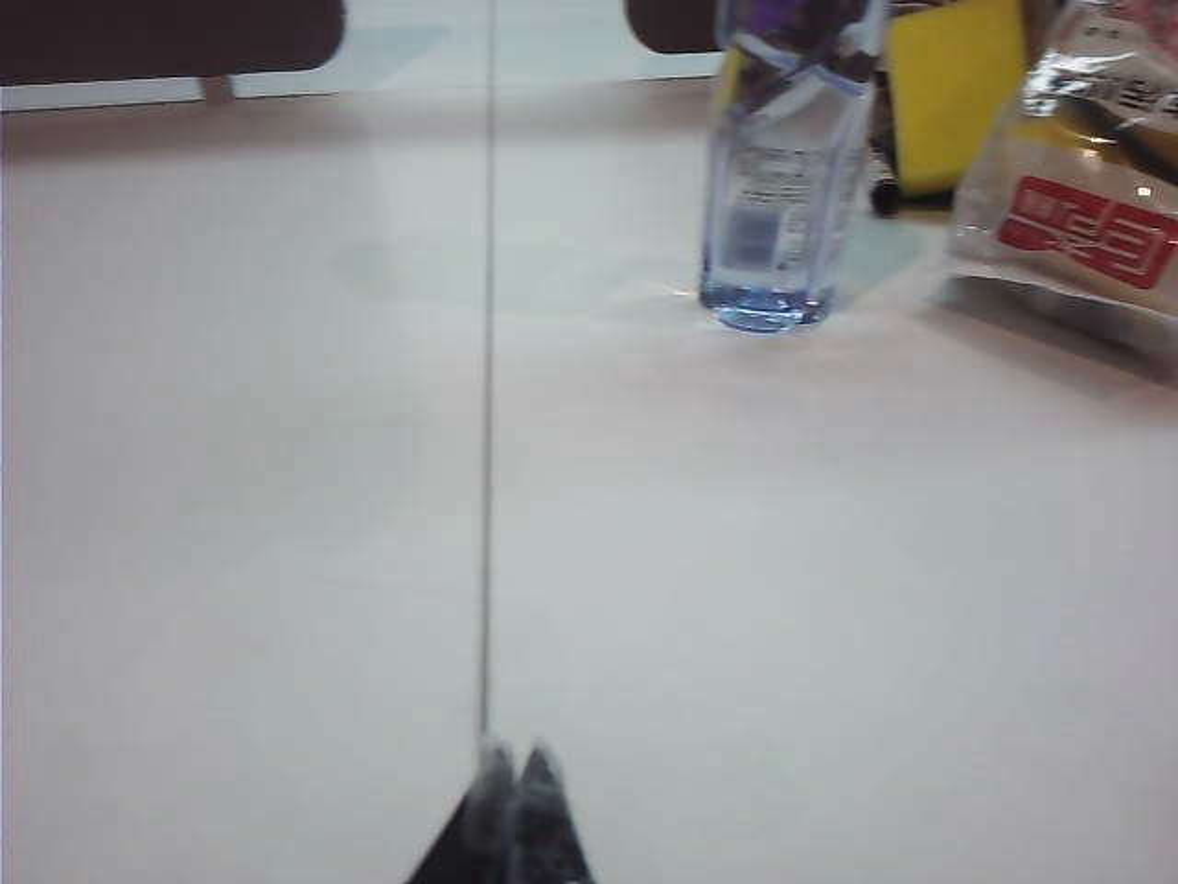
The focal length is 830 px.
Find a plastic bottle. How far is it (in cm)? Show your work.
Location: (799, 63)
Opposite edges: (711, 159), (860, 168)
Span in the image = √((860 - 711)² + (168 - 159)²) = 149 px
True span ≈ 5.9 cm
Depth = focal length · true span / span in the image = 830 · 5.9 / 149 = 32.9 cm
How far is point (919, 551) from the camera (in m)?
0.269
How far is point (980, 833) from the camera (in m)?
0.199
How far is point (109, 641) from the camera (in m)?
0.246
